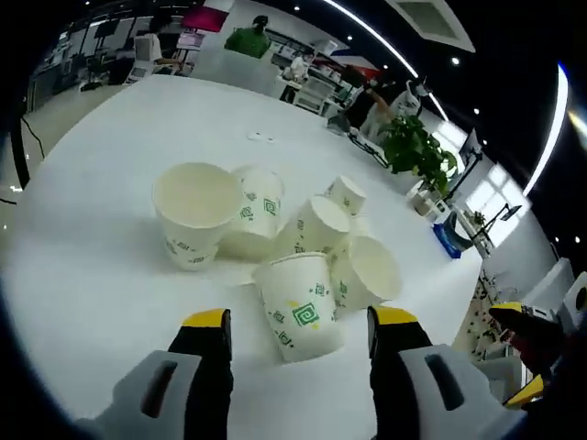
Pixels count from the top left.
[request] In the actual world, pixel [438, 129] is how far from pixel [378, 148] (cm)? Roughly is fine.
[reply] ~540 cm
[request] I'd like the distance from the camera to pixel [218, 312]. Use cm. Roughly is fine.
[reply] ~9 cm
[request] Give me the depth of pixel [157, 100]. Use cm. Roughly is fine.
[reply] ~37 cm
[request] Pixel [375, 227] to pixel [218, 312], how far (cm)? Roughly is fine.
[reply] ~38 cm
[request] Pixel [398, 279] is less than 10 cm from camera, true?
[reply] nope
[request] Estimate the distance between the camera and pixel [438, 129]. Use cm. Roughly is fine.
[reply] ~430 cm
[request] From the camera's point of view, is pixel [378, 148] or pixel [375, 227] farther away?
[reply] pixel [378, 148]
[request] Could you work out the distance between pixel [398, 279] and pixel [157, 100] (cm)? Roughly is fine.
[reply] ~69 cm
